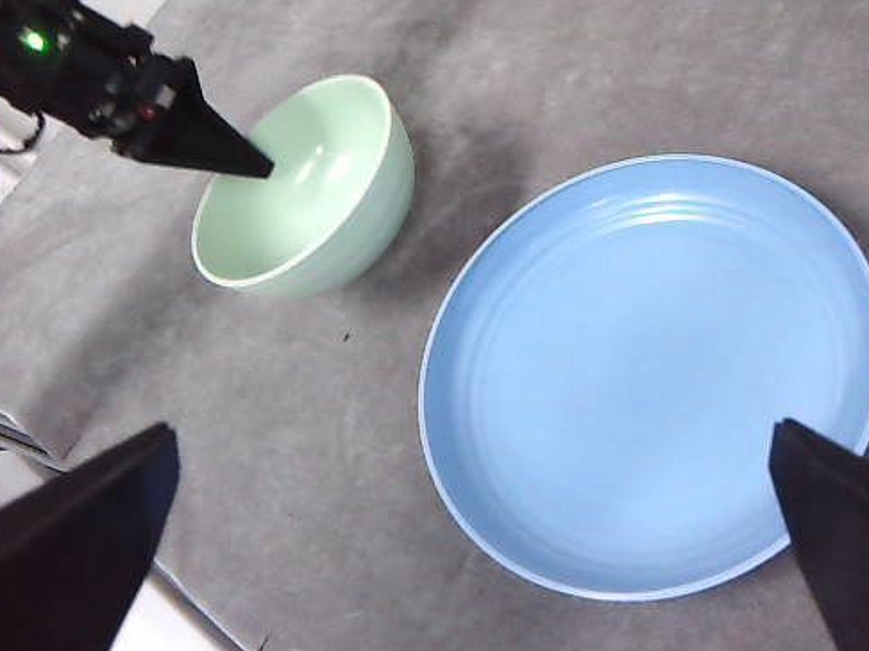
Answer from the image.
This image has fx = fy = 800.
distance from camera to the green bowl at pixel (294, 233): 50 centimetres.
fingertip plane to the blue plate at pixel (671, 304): 22 centimetres.
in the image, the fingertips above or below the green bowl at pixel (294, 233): Below.
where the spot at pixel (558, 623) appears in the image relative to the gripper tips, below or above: Below.
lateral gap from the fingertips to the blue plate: 9 centimetres to the right.
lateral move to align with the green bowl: 11 centimetres to the left.
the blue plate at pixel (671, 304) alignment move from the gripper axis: 9 centimetres to the right; 8 centimetres down.
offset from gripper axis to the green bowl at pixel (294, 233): 11 centimetres to the left; 10 centimetres down.
